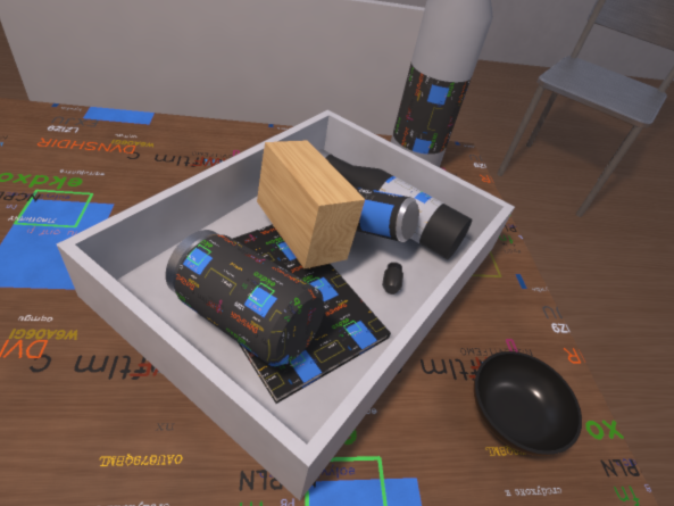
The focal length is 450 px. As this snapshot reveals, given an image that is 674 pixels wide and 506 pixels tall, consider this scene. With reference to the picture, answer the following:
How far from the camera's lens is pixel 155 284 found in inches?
19.08

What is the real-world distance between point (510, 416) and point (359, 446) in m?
0.153

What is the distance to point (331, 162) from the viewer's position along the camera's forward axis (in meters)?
0.617

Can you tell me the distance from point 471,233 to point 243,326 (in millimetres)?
355

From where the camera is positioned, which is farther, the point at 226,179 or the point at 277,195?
the point at 226,179

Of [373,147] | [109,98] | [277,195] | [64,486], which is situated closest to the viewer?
[64,486]

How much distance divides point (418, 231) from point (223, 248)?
9.91 inches

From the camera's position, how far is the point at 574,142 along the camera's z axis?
238.3 centimetres

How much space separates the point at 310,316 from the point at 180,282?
0.123 meters

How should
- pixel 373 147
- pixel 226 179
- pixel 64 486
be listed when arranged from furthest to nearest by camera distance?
1. pixel 373 147
2. pixel 226 179
3. pixel 64 486

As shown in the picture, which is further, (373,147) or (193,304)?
(373,147)

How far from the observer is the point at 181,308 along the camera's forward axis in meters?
0.468

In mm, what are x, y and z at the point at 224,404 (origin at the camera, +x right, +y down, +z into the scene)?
(-87, 117, 351)

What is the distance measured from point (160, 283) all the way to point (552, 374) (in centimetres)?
41.6

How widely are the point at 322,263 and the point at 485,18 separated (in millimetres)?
369

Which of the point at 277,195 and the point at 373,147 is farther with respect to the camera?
the point at 373,147

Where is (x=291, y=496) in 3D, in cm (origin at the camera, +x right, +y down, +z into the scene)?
(-3.6, 19.5, 36.3)

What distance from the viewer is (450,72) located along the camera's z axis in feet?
1.925

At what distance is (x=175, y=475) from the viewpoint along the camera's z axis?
0.362 metres

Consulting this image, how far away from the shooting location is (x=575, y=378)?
18.86 inches

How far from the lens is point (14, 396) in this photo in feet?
1.273

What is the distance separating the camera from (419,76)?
0.608 m

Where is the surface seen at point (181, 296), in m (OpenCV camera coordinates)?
(-0.143, 0.040, 0.416)
